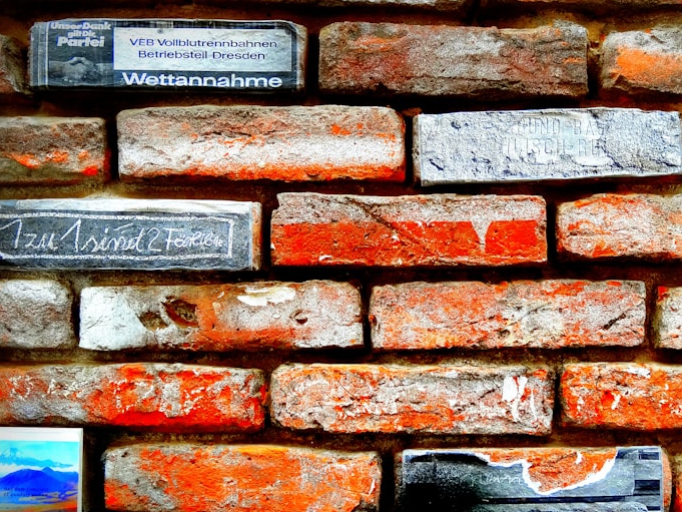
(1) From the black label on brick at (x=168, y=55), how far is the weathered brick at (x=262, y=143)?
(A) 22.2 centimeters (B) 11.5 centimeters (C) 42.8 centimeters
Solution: (B)
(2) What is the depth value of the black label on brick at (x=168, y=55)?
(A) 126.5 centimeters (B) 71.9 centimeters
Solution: (B)
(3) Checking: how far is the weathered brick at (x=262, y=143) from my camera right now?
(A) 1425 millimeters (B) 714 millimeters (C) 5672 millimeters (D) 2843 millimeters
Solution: (B)
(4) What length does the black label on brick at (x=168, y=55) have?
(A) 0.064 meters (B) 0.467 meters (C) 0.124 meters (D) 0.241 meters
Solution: (D)
